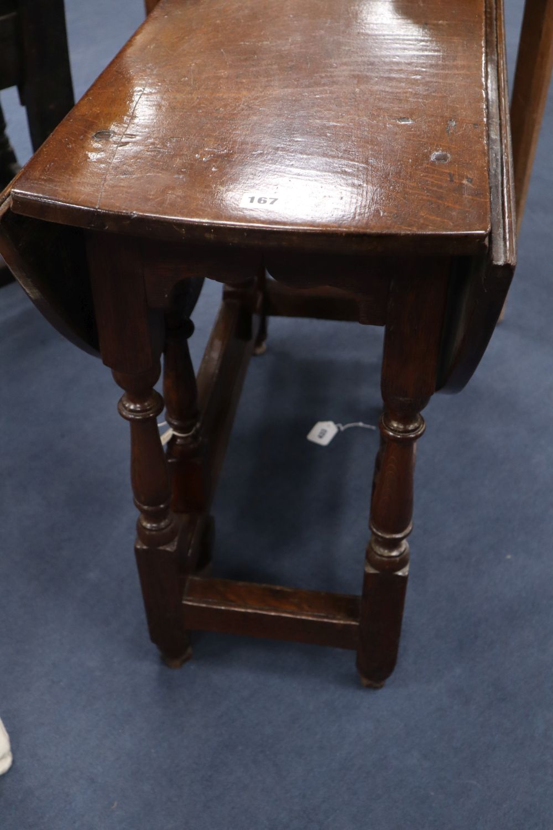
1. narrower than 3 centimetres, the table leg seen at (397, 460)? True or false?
false
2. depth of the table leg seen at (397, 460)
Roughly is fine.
182 centimetres
